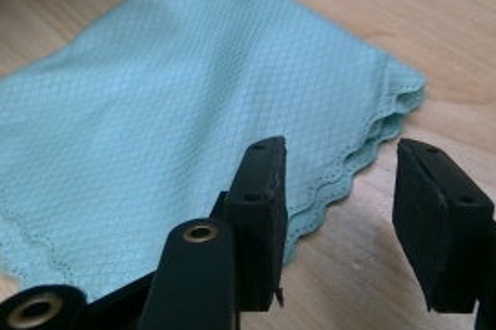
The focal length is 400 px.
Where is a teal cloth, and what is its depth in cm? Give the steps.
Location: (95, 144)
Opposite edges: (1, 252), (354, 36)
Apparent span = sqrt((354 - 1)^2 + (252 - 36)^2) = 414 px
True span: about 13.4 cm
Distance from the camera = focal length * true span / apparent span = 400 * 13.4 / 414 = 12.9 cm
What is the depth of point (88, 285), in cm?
11.5
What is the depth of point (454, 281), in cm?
7.2
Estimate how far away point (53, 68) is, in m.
0.156
